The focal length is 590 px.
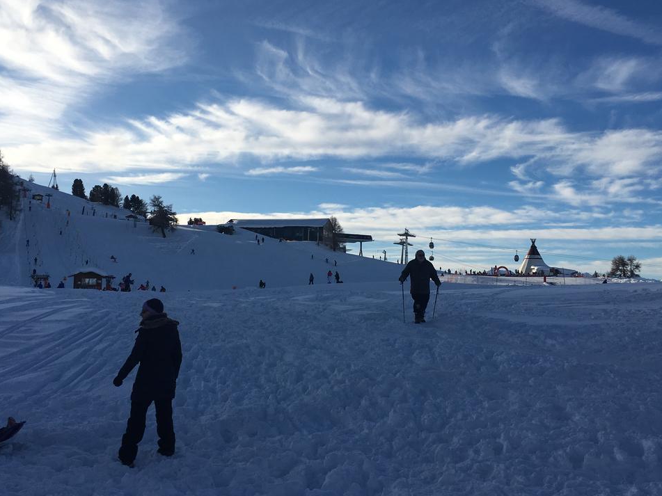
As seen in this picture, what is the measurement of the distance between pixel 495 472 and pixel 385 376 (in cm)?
326

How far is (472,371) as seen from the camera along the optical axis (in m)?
9.78

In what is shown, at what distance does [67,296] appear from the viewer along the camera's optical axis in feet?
74.1

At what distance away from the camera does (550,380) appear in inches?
361

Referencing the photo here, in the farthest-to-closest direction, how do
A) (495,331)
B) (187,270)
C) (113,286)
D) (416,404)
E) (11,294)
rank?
1. (187,270)
2. (113,286)
3. (11,294)
4. (495,331)
5. (416,404)

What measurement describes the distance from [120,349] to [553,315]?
408 inches

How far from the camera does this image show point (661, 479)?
611 cm

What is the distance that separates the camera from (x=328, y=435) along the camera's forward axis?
755cm

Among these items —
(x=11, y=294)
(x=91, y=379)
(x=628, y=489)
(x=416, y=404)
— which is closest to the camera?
(x=628, y=489)

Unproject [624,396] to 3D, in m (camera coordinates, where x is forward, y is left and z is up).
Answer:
(8.34, -4.10, -2.07)

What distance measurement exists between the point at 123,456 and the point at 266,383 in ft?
11.4

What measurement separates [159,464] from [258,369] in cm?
410

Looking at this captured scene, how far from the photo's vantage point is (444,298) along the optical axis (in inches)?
782

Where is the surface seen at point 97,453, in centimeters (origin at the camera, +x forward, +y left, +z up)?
(680, 267, -235)

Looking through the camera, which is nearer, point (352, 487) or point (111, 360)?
point (352, 487)

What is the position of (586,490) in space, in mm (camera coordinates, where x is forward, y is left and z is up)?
(5915, -2517, -2392)

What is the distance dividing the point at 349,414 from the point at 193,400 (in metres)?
2.44

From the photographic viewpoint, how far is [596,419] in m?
7.56

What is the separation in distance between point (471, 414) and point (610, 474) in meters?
1.99

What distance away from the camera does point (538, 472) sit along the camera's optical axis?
250 inches

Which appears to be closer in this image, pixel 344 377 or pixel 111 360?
pixel 344 377

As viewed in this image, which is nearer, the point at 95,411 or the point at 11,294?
the point at 95,411

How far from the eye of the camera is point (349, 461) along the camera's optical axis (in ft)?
22.0
